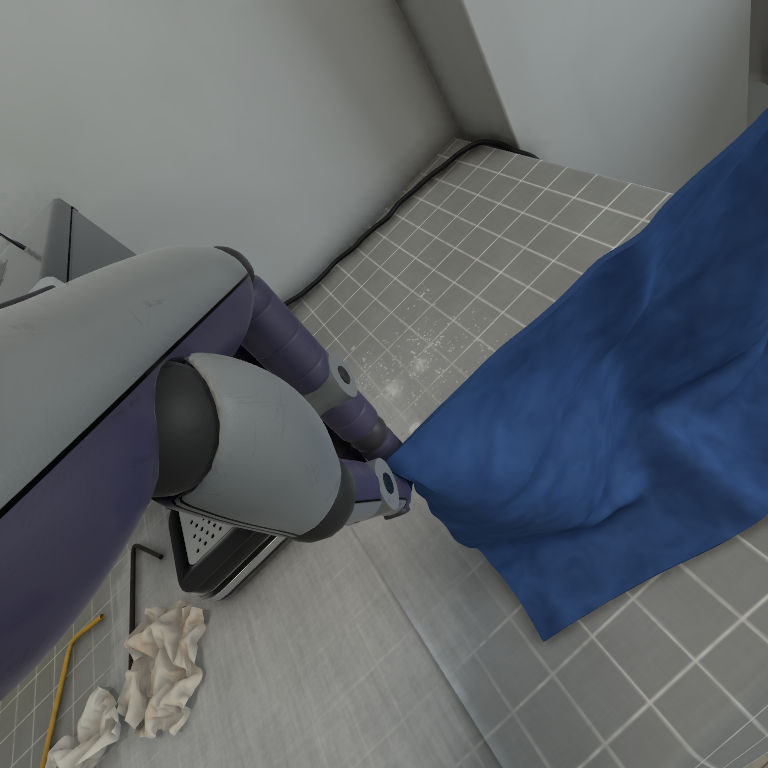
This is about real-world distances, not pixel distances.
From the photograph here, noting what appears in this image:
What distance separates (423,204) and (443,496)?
0.520 m

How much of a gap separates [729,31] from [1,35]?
874 millimetres

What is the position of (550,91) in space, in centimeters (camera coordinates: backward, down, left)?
(-55.6, -35.4, -20.1)

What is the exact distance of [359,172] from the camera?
62.3 centimetres

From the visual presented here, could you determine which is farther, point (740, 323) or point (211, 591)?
point (211, 591)

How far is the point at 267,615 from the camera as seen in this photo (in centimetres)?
43.8

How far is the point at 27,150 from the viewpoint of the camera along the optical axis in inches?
17.79

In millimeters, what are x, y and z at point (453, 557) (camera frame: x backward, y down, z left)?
(-367, 139, -56)

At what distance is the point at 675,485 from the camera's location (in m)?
0.300

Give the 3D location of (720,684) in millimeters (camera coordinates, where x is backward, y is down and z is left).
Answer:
(-253, 165, -185)

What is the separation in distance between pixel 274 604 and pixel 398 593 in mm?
138

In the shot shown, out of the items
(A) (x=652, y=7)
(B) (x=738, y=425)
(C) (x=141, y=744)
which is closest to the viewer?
(B) (x=738, y=425)

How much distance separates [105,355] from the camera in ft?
0.222

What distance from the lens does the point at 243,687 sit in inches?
16.29

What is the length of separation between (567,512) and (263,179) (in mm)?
516

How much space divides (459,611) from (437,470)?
217 millimetres

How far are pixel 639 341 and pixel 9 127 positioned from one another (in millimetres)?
574

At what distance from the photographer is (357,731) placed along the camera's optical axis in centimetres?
34.3

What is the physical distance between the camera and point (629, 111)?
2.075 ft

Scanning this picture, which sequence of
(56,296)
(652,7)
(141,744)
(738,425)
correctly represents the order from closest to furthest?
(56,296) < (738,425) < (141,744) < (652,7)

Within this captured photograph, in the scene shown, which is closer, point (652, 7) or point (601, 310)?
point (601, 310)

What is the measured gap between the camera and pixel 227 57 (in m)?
0.488

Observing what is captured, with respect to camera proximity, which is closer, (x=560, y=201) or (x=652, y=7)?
(x=560, y=201)
